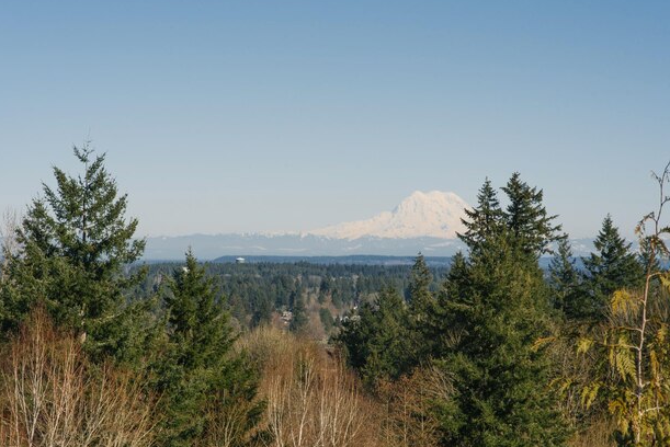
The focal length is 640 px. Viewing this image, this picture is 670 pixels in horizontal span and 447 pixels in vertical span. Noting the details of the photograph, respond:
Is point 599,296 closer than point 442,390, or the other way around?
point 442,390

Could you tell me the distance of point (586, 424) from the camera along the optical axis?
111ft

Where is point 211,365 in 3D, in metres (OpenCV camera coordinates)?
(-4.82, 5.52, 25.01)

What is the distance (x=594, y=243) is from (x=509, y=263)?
40.4 m

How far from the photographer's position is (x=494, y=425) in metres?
21.8

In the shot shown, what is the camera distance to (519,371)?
2223 cm

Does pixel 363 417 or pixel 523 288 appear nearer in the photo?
pixel 523 288

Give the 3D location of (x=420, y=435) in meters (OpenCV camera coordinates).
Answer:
(4.18, 10.38, 31.41)

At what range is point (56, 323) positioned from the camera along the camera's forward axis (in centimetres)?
2400

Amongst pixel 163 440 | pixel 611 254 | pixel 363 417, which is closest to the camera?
pixel 163 440

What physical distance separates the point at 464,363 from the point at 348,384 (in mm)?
25723

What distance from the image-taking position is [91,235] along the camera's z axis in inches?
998

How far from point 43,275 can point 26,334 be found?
7.37 ft

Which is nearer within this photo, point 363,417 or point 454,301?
point 454,301

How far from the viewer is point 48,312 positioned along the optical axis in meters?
23.8

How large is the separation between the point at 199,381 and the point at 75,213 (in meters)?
8.35

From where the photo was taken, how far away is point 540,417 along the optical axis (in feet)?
73.7

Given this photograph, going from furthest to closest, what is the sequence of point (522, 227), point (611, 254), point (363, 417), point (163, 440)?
point (611, 254) → point (522, 227) → point (363, 417) → point (163, 440)

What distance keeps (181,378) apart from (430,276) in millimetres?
58711

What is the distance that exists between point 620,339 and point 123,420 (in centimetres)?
1202

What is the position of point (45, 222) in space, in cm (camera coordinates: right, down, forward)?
(-1118, -2, 2486)

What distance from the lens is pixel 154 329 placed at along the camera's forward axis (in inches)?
983

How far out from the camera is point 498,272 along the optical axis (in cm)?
2362
